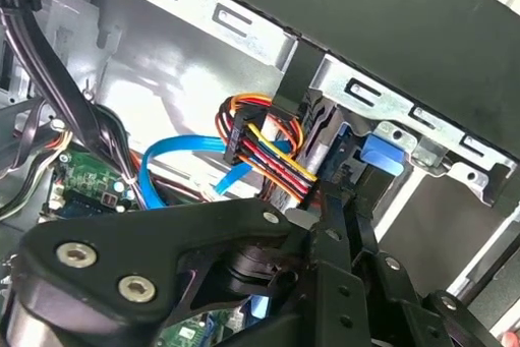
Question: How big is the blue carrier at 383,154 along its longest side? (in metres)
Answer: Maybe 0.017 metres.

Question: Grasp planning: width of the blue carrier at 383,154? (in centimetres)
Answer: The blue carrier at 383,154: about 1.1 centimetres.

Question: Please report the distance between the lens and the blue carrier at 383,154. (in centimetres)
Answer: About 15.2 centimetres.

